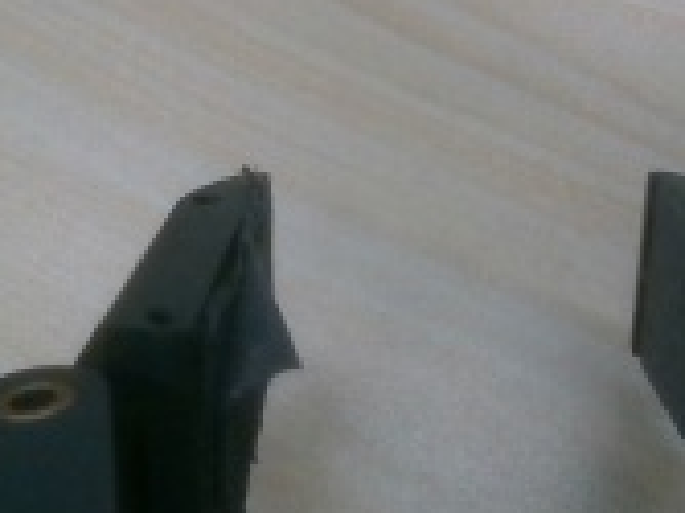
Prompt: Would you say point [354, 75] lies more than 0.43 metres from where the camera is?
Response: No

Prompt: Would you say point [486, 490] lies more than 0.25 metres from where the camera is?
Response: No

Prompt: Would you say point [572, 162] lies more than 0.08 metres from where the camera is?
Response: Yes

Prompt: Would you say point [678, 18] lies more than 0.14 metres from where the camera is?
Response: Yes

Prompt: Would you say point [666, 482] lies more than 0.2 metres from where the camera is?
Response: No

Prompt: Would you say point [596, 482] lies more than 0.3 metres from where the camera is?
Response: No

